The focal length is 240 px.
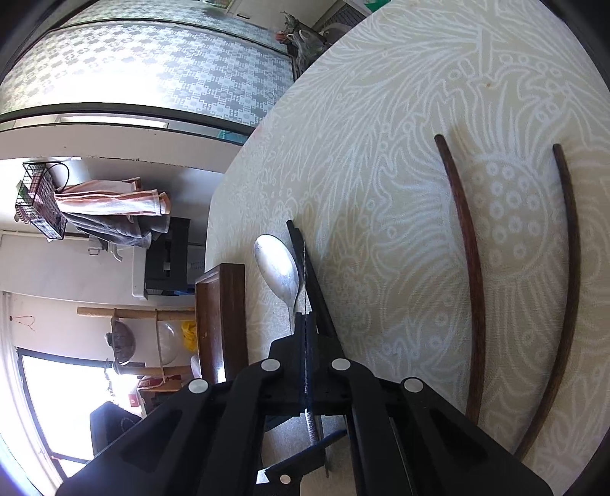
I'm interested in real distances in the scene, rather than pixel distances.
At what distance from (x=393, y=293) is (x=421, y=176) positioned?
2.29 inches

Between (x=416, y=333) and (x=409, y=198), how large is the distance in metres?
0.063

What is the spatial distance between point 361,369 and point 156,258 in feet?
3.409

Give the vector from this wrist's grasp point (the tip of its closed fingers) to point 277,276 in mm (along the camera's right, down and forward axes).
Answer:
(-21, -23, 43)

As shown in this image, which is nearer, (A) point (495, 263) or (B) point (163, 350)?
(A) point (495, 263)

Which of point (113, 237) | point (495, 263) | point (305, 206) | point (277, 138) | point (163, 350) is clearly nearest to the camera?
point (495, 263)

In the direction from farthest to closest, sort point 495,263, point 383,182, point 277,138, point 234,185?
point 234,185
point 277,138
point 383,182
point 495,263

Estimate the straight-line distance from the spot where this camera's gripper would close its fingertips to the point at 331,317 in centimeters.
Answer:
2.0

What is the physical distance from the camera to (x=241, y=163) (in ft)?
1.038

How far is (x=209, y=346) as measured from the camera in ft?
1.209

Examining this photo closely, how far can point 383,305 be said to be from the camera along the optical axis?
11.1cm

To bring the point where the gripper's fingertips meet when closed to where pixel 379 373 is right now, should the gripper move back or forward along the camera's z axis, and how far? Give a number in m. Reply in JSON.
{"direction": "back", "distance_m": 0.022}

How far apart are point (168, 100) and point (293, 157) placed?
872mm

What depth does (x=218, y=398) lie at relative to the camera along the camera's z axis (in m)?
0.068

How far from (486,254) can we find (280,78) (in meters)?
1.452

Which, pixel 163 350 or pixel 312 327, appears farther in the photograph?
pixel 163 350

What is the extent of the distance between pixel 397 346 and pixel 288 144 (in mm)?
192

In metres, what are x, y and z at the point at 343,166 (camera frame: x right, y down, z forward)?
(0.025, -0.058, 0.141)

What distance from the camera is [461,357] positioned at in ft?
0.242

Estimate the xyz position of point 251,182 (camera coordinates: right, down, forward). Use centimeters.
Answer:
(-6.4, -9.2, 27.2)

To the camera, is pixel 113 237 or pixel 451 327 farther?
pixel 113 237

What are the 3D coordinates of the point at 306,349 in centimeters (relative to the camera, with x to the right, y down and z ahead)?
(0.1, 4.0, 9.6)

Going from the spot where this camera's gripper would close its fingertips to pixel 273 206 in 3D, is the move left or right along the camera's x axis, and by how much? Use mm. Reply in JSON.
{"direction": "left", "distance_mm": 30}

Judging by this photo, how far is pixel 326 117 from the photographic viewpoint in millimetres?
158

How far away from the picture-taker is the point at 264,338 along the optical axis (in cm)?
21.5

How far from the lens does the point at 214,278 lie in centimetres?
31.9

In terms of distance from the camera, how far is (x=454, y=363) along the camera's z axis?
0.076 metres
